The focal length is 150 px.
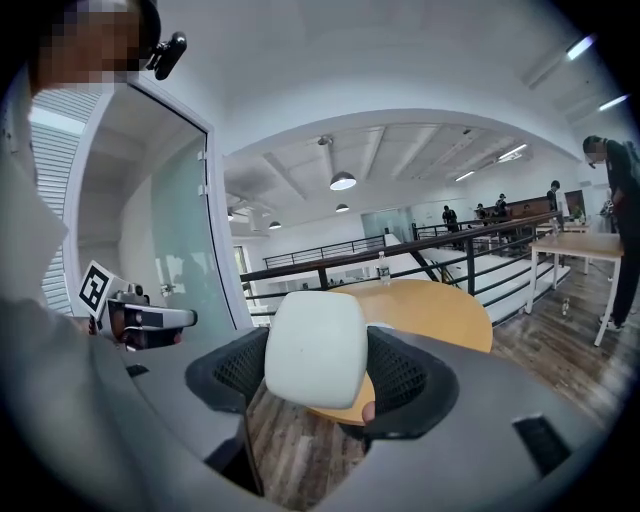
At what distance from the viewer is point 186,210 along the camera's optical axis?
2.991ft

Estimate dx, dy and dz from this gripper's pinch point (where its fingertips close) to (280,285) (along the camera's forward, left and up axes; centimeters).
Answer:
(661.2, 175.5, -147.9)

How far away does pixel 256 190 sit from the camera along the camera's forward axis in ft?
15.509

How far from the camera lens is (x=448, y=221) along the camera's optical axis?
424.3 cm

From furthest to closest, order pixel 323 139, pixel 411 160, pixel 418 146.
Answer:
1. pixel 411 160
2. pixel 418 146
3. pixel 323 139

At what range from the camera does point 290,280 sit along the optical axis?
6697 mm

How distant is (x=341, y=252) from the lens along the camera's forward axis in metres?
6.576

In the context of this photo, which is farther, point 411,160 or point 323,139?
point 411,160

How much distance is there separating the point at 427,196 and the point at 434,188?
1.625 ft

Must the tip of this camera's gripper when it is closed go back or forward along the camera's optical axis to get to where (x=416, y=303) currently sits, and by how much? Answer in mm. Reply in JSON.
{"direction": "forward", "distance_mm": 527}

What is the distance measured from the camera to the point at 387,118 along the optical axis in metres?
1.067

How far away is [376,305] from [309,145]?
3.954 meters

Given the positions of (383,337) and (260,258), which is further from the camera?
(260,258)

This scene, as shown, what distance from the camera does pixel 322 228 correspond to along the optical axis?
6.557 metres

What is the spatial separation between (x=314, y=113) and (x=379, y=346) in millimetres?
1589

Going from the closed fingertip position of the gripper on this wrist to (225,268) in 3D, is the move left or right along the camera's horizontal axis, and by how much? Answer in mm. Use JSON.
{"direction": "left", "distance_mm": 728}

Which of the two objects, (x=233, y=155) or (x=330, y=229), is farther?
(x=330, y=229)

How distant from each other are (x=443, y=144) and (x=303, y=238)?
6.269m

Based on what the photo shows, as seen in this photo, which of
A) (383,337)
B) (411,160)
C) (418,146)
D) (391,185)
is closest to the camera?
(383,337)

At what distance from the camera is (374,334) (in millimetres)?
79

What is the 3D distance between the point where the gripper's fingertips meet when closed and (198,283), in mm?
1231

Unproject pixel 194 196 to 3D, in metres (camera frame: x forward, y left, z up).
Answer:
(0.946, 0.976, 0.438)

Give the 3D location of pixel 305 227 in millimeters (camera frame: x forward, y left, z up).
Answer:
(6591, 591, 1097)

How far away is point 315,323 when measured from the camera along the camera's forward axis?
7.5 centimetres

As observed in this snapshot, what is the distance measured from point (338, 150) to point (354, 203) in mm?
2654

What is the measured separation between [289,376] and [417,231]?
724.6 centimetres

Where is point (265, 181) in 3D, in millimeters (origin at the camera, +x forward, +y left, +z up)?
(4344, 1677, 2227)
